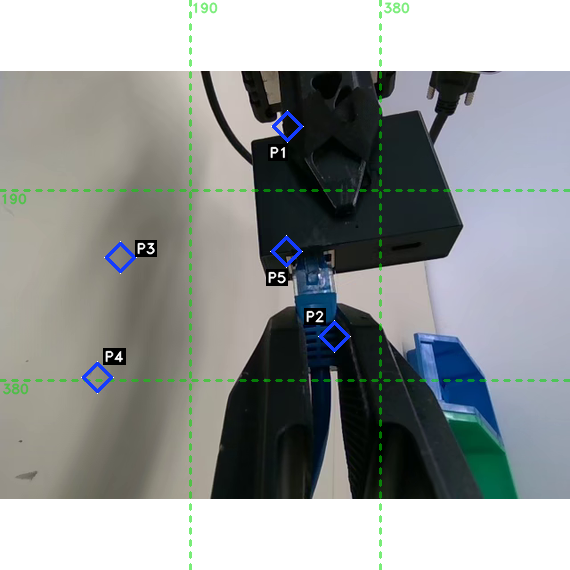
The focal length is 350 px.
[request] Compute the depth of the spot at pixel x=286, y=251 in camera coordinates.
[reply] 94 mm
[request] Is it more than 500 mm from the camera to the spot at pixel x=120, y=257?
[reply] nope
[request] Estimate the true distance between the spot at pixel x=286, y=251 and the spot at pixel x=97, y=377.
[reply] 133 mm
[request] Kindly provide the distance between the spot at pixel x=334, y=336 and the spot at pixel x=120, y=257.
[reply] 164 mm
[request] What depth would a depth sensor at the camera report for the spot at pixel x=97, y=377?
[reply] 173 mm
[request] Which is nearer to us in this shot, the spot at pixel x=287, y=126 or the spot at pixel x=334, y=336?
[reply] the spot at pixel x=334, y=336
